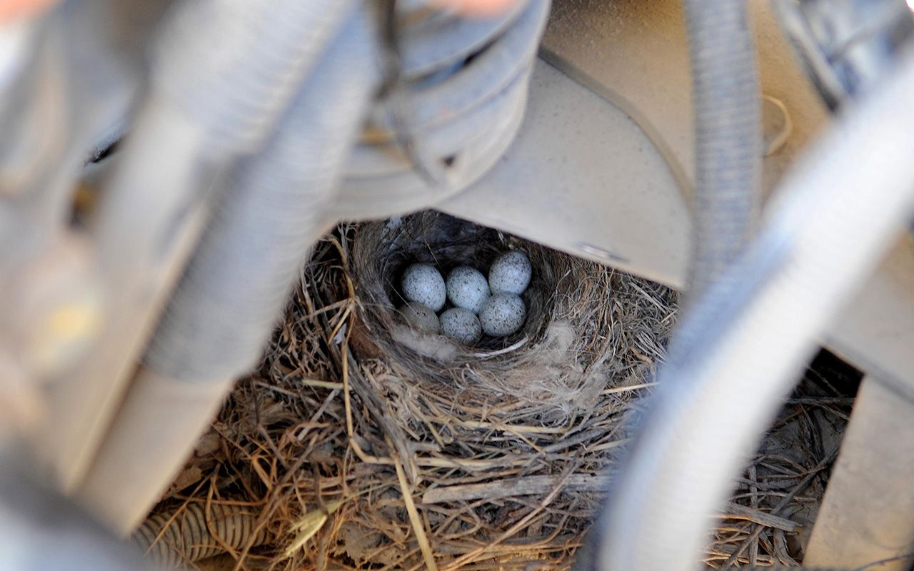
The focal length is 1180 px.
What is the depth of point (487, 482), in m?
0.383
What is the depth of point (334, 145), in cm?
22.4
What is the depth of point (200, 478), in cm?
36.4
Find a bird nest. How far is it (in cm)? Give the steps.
Pixel: (434, 414)
Edges: (165, 496), (813, 460)
Size in pixels = √((813 − 165)² + (496 − 460)²) = 649 px
Physical size ≈ 21.2 cm
Depth = focal length × physical size / size in pixels = 1180 × 21.2 / 649 = 38.5 cm
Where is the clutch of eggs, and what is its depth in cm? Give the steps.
Pixel: (467, 299)
Edges: (400, 308), (525, 289)
Size in pixels = √((525 − 400)² + (308 − 289)²) = 126 px
Physical size ≈ 5.0 cm
Depth = focal length × physical size / size in pixels = 1180 × 5.0 / 126 = 46.8 cm
